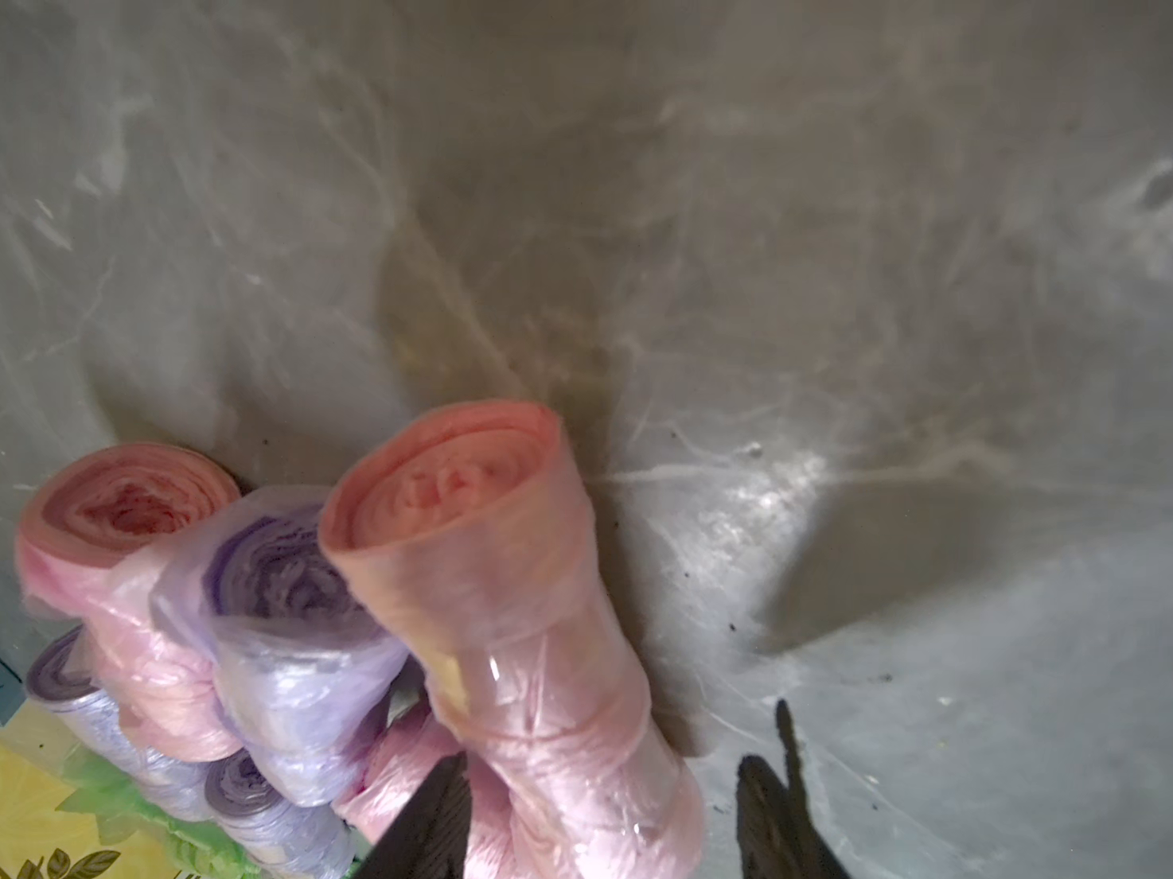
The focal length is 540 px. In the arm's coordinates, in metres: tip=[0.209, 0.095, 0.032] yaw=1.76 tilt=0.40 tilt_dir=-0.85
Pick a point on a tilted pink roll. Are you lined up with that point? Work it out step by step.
Tilted pink roll: at (552, 663)
Going straight down, the gripper lands at: (593, 786)
Offset right in the picture ≈ -0.007 m
Offset up in the picture ≈ 0.028 m
Picture right, in the arm's axes = (cos(yaw), sin(yaw)) = (cos(1.76), sin(1.76)) = (-0.188, 0.982)
Picture up, in the arm's axes = (-sin(yaw), cos(yaw)) = (-0.982, -0.188)
Move = offset right * picture right + offset up * picture up = -0.007 * (-0.188, 0.982) + 0.028 * (-0.982, -0.188) = (-0.026, -0.012) m
Target = tip + move = (0.209, 0.095) + (-0.026, -0.012) = (0.183, 0.083) m
Length of the move = sqrt((-0.026)^2 + (-0.012)^2) = 0.029 m
Lined up (within 0.02 m)? 0.029 >= 0.02, so no
